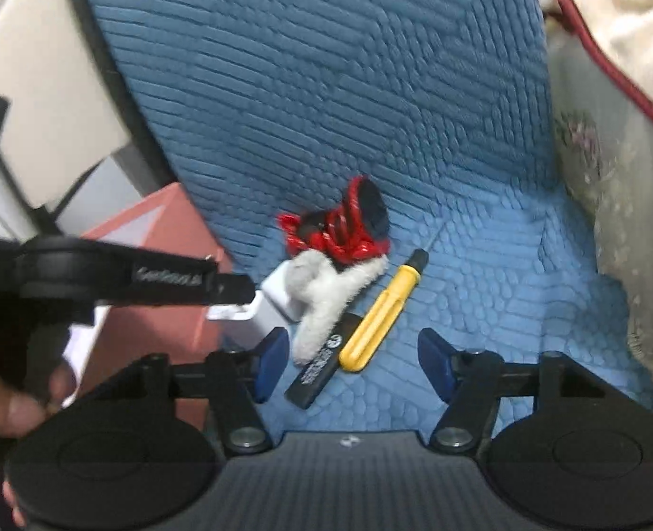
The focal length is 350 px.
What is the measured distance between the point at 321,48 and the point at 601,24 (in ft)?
0.729

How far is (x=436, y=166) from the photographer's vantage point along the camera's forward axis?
29.7cm

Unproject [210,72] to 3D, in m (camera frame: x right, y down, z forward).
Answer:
(-0.101, -0.161, 0.255)

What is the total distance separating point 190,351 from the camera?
0.287 meters

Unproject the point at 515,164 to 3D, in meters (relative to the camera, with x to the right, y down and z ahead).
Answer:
(0.174, -0.092, 0.280)

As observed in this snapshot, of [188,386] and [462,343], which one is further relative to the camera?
[462,343]

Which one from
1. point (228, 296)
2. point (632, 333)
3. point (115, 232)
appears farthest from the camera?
point (115, 232)

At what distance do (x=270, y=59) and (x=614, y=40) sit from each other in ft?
0.884

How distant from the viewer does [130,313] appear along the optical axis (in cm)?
23.6

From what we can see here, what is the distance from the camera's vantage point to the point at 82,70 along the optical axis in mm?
265

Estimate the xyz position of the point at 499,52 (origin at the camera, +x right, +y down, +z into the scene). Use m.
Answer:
(0.134, -0.168, 0.215)

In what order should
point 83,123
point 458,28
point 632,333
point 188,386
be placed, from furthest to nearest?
1. point 83,123
2. point 458,28
3. point 632,333
4. point 188,386

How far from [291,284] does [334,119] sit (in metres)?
0.142

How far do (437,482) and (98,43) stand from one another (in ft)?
1.315

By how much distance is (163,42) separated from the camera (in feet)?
0.770

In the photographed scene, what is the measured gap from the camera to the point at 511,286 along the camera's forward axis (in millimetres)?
245

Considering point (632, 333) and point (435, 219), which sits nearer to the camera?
point (632, 333)

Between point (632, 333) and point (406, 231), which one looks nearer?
point (632, 333)

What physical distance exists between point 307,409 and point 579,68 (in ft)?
1.113

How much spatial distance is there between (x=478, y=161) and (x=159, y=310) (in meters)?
0.305

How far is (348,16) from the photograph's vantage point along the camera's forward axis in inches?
8.56

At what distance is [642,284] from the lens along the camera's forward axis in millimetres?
163

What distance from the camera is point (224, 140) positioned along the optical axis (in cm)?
29.9
